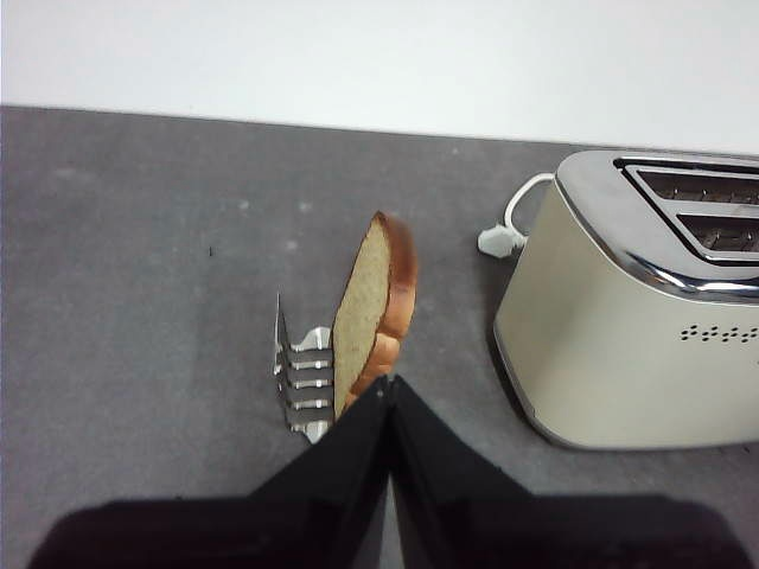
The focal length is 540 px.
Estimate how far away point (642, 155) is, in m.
0.395
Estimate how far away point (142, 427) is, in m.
0.371
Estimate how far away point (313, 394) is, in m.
0.411
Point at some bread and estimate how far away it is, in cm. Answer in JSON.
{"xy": [372, 309], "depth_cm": 34.3}
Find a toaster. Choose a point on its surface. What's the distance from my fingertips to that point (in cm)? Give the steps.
Where the fingertips would meet: pixel (392, 414), depth ≈ 12.3 cm
Toaster: pixel (605, 345), depth ≈ 33.3 cm
Ahead = object depth - fingertip depth = 33.3 - 12.3 = 21.0 cm
Right of the fingertips ≈ 13.3 cm
Down from the fingertips ≈ 0.8 cm
Straight-line distance = √(ahead² + right² + down²) = √(21.0² + 13.3² + 0.8²) = 24.9 cm
